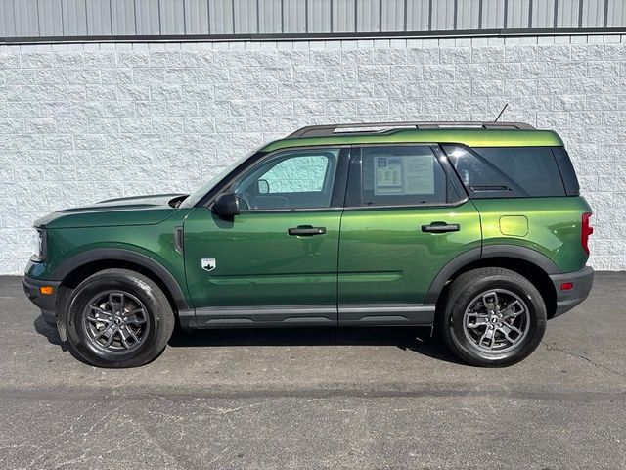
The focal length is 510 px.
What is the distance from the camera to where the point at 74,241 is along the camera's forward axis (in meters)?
4.10

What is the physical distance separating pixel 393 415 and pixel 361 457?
54 cm

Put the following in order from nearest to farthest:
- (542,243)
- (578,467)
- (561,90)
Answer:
(578,467), (542,243), (561,90)

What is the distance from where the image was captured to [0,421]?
3.37 m

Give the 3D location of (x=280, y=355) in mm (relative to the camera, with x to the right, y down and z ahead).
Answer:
(-285, 1051, 4465)

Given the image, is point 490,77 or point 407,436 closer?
point 407,436

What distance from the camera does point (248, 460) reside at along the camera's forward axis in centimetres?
292

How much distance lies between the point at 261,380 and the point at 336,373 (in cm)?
60

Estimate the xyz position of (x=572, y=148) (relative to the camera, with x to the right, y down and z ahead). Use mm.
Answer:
(3637, -1212, 7188)

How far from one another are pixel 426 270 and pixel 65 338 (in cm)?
302

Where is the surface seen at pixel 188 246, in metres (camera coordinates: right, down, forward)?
(-0.98, 0.09, 4.05)

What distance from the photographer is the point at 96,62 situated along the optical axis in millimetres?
7254

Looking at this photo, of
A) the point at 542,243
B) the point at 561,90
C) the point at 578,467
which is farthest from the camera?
the point at 561,90

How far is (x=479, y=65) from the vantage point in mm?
7105

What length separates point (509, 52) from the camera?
708 cm

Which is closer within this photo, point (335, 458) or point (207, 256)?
point (335, 458)

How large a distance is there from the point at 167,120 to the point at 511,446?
606 centimetres

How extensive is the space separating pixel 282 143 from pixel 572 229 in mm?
2409

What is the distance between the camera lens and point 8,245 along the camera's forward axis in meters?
7.59

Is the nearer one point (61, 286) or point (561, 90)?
point (61, 286)

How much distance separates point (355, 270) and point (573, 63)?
516cm

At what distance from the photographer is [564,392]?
374cm

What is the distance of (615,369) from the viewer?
414 cm
